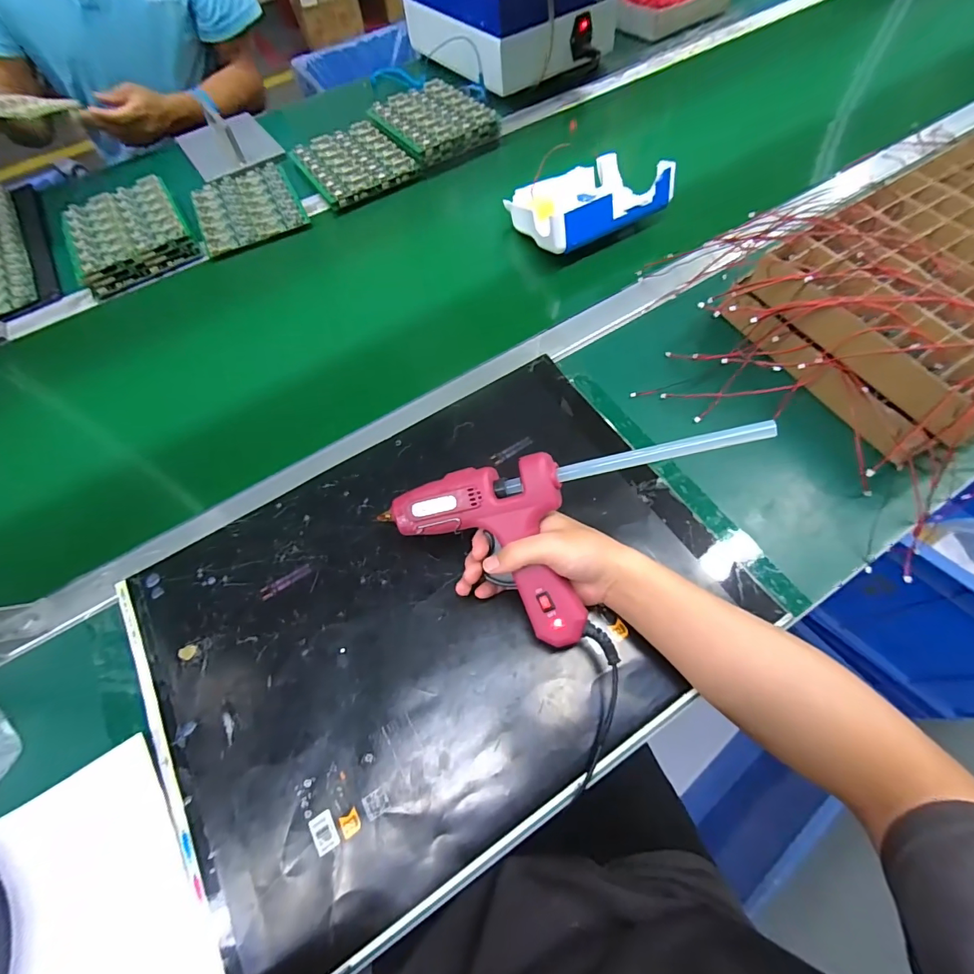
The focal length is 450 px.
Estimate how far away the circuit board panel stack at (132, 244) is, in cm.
66.9
